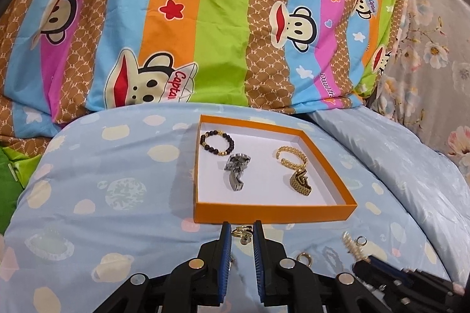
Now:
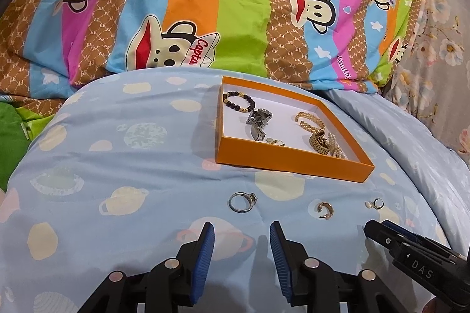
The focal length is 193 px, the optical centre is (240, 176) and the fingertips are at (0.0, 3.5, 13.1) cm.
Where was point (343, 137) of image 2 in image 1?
[325, 172]
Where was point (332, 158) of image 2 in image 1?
[312, 206]
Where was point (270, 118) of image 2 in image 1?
[249, 162]
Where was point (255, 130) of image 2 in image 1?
[233, 180]
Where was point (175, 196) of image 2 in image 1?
[158, 262]
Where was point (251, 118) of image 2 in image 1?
[229, 163]
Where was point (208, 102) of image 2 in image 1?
[186, 146]
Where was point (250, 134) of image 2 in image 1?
[228, 184]
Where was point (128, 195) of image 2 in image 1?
[116, 262]
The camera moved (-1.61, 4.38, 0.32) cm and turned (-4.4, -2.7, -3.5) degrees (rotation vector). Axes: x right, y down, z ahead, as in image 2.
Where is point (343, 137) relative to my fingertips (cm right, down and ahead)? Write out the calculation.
In image 1: (325, 172)
Lens distortion: too large to triangulate
Depth by eye ≈ 28.6 cm
Right of the camera ≈ 17.1 cm
Down from the camera ≈ -6.5 cm
From the fingertips = (right, down, depth) − fingertips = (17.1, -6.5, 28.6) − (0.0, 3.5, 13.1) = (17.1, -10.0, 15.5) cm
Between the fingers? no
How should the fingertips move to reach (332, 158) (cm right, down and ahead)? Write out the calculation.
In image 1: (312, 206)
Lens distortion: too large to triangulate
Depth by eye ≈ 19.9 cm
Right of the camera ≈ 10.3 cm
Down from the camera ≈ -2.0 cm
From the fingertips = (right, down, depth) − fingertips = (10.3, -2.0, 19.9) − (0.0, 3.5, 13.1) = (10.3, -5.5, 6.8) cm
Between the fingers? no
